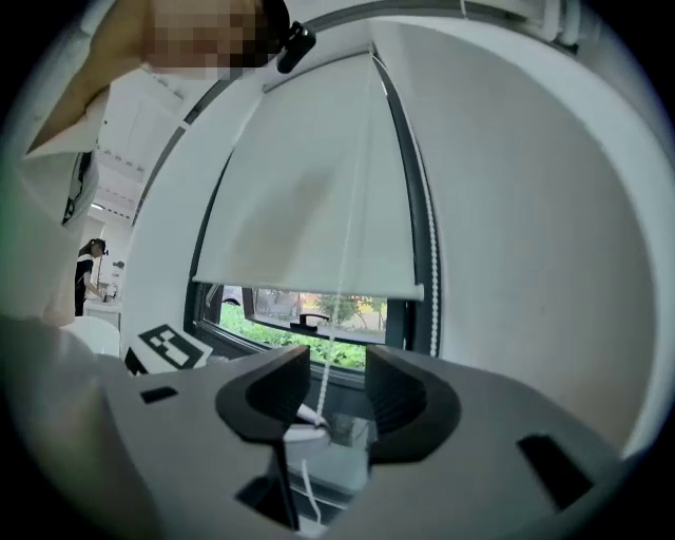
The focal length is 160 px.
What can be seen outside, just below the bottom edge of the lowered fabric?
Green plants
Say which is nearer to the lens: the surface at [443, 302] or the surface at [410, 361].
surface at [410, 361]
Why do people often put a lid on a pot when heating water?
A lid keeps heat in, so the water boils sooner.
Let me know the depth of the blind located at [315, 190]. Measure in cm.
34.3
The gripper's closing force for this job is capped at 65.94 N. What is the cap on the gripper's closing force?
The closing force is capped at 65.94 N.
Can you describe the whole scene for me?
A gripper with dark jaws points towards a dark-framed window in a room with pale walls, and a light roller blind covers most of the glass. Someone in a light top is close by on the left, with their face blurred out. Another person in dark clothes stands further back.
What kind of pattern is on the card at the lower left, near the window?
A black and white square marker pattern
